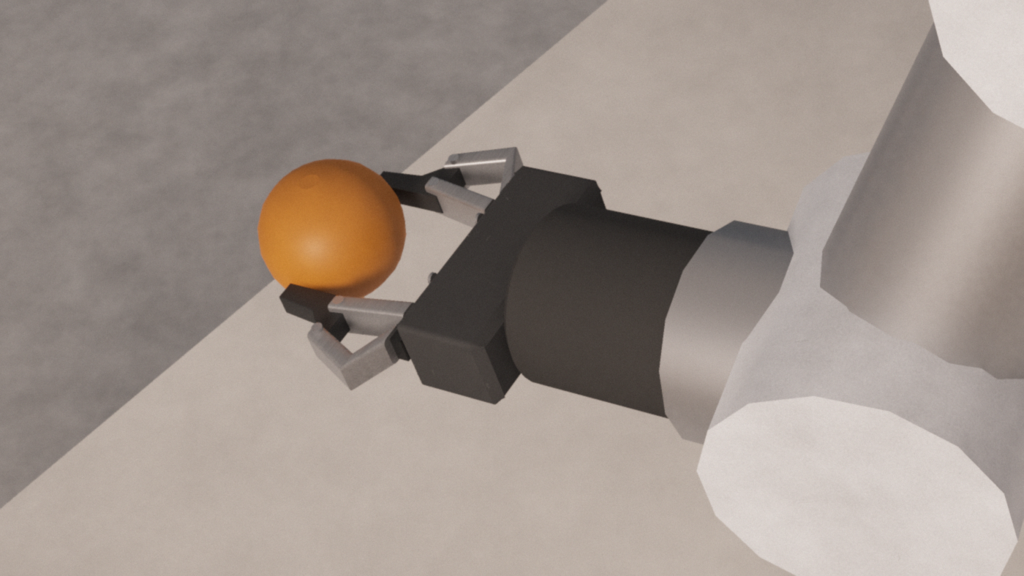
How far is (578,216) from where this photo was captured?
79.9 centimetres

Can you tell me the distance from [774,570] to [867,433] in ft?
1.367

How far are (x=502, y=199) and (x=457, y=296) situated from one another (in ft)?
0.172

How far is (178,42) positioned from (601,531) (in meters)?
1.866

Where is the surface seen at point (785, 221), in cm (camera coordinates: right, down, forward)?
(15.7, -3.8, 124.7)

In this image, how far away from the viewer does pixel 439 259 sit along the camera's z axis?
126.3 cm

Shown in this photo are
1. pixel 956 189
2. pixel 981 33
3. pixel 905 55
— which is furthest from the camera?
pixel 905 55

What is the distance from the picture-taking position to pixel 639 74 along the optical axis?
1.349 m

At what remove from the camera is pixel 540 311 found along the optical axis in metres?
0.785

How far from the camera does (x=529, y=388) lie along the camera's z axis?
118.7 cm

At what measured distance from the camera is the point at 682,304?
0.748 m

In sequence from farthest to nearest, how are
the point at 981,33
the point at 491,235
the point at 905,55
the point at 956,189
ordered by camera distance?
the point at 905,55 → the point at 491,235 → the point at 956,189 → the point at 981,33

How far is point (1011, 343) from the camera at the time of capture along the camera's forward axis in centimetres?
68.2

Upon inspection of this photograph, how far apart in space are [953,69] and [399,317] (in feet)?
0.867

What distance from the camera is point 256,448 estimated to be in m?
1.184

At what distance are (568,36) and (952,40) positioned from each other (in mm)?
781

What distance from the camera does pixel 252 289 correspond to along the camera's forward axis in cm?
253.2

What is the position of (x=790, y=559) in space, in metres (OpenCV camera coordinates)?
(0.095, 0.093, 0.746)

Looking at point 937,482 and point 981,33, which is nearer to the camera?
point 981,33

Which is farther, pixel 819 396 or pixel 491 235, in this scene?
pixel 491 235

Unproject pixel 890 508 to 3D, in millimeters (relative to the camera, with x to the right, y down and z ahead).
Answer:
(123, 71, 704)

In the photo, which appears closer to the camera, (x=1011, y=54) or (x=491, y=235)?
(x=1011, y=54)

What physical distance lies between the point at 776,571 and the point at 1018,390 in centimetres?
40.2
